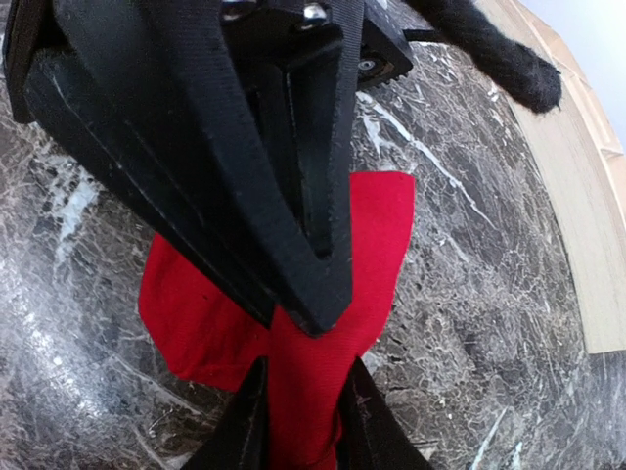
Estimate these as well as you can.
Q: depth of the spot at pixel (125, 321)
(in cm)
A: Its depth is about 8.5 cm.
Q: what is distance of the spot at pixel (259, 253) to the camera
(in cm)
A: It's about 5.4 cm away.
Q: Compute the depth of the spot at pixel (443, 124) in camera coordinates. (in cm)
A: Close to 17.1 cm.
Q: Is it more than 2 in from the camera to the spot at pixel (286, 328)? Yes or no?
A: Yes.
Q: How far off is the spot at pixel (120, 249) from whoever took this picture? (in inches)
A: 3.5 in from the camera.
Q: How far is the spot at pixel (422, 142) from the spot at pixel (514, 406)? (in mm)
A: Just about 148 mm.
